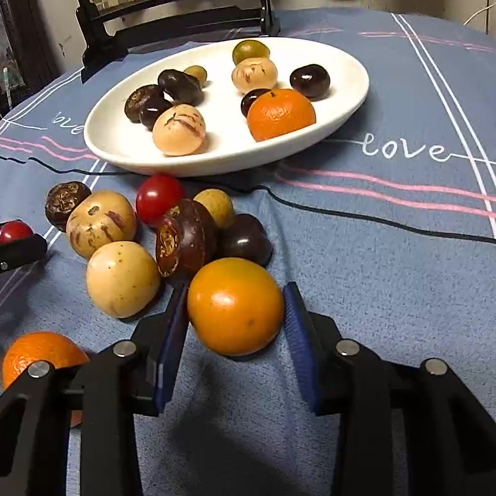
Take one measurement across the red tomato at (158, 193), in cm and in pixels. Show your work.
Physical size ≈ 3.2 cm
Edges: (137, 216), (174, 178)
Apparent size = sqrt((174 - 137)^2 + (216 - 178)^2) = 53 px
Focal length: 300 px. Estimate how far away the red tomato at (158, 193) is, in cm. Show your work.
Depth = focal length * physical size / apparent size = 300 * 3.2 / 53 = 18.1 cm
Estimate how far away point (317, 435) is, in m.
0.088
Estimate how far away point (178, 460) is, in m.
0.089
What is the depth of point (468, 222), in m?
0.134
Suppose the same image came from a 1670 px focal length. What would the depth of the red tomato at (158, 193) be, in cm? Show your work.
Depth = focal length * physical size / apparent size = 1670 * 3.2 / 53 = 100.8 cm
